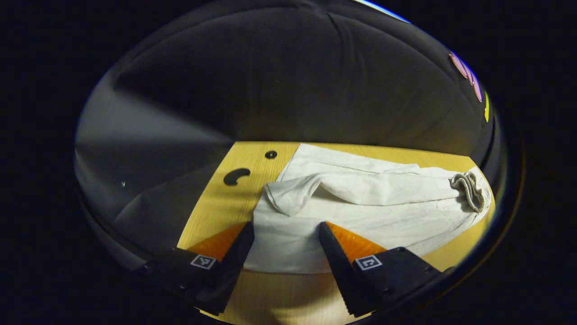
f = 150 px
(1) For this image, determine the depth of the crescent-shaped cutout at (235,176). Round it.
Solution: around 23 cm
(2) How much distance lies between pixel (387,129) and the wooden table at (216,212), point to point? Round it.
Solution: around 37 cm
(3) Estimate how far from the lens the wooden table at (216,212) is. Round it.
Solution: around 18 cm
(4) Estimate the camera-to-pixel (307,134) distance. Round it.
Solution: around 28 cm
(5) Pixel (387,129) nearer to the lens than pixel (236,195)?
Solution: no
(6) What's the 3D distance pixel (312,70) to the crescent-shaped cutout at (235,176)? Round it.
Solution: around 23 cm
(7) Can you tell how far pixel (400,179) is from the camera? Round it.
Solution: around 18 cm
